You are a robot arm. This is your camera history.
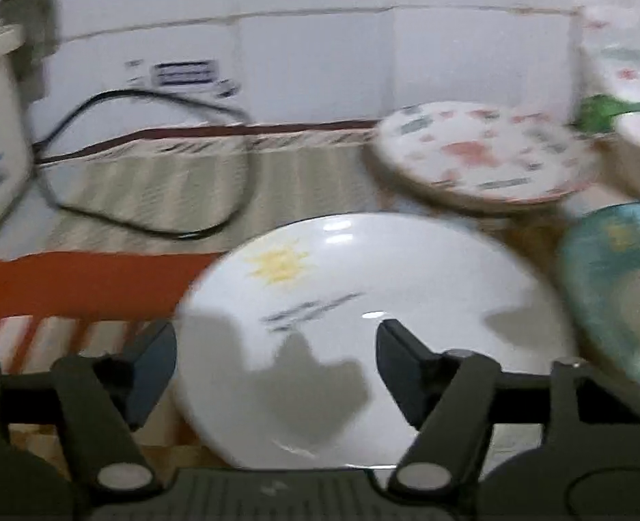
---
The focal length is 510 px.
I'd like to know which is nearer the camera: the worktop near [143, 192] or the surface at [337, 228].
the surface at [337, 228]
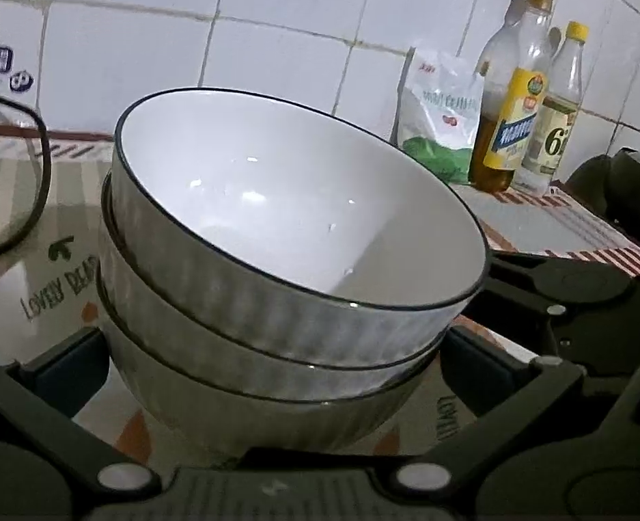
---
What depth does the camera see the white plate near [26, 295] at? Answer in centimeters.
18.8cm
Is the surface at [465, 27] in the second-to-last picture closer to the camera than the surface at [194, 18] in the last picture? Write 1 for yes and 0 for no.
0
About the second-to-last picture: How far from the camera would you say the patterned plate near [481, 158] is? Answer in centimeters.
45.6cm
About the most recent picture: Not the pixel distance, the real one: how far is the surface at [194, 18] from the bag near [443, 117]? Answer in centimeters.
30.2cm
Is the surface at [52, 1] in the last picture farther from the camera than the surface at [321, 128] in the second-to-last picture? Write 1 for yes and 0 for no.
0
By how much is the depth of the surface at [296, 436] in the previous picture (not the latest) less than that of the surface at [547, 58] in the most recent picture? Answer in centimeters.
35.2cm
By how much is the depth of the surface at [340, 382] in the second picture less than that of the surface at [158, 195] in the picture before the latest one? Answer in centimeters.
29.5cm
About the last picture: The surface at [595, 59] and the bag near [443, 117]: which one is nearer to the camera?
the bag near [443, 117]
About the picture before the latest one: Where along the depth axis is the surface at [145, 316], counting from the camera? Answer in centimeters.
30.5cm
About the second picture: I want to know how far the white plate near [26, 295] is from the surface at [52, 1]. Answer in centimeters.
29.5cm
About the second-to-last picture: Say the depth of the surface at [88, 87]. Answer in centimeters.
47.8cm
